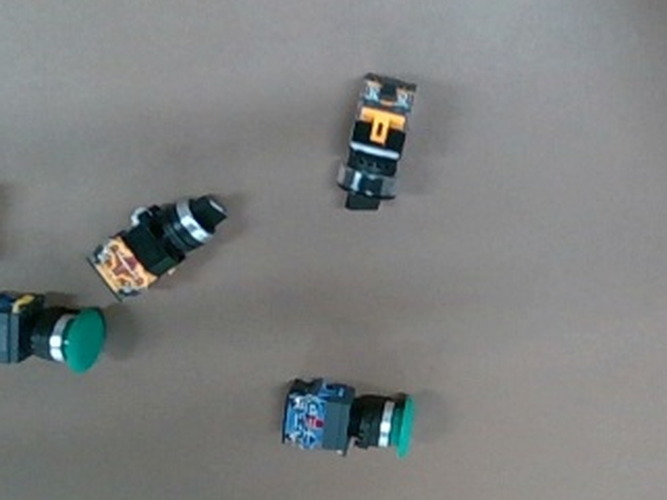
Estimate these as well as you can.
<question>If I'm looking through this camera, how far away is pixel (549,34)?</question>
<answer>Looking through the camera, pixel (549,34) is about 44.8 centimetres away.</answer>
<question>If I'm looking through this camera, how far away is pixel (493,494)?</question>
<answer>Looking through the camera, pixel (493,494) is about 52.7 centimetres away.</answer>
<question>If I'm looking through this camera, how far away is pixel (119,7)?</question>
<answer>Looking through the camera, pixel (119,7) is about 47.5 centimetres away.</answer>
<question>If I'm looking through this camera, how far away is pixel (661,52)?</question>
<answer>Looking through the camera, pixel (661,52) is about 44.2 centimetres away.</answer>
<question>If I'm looking through this camera, how far away is pixel (192,245)?</question>
<answer>Looking through the camera, pixel (192,245) is about 48.5 centimetres away.</answer>
<question>If I'm looking through this camera, how far away is pixel (92,430)?</question>
<answer>Looking through the camera, pixel (92,430) is about 54.7 centimetres away.</answer>
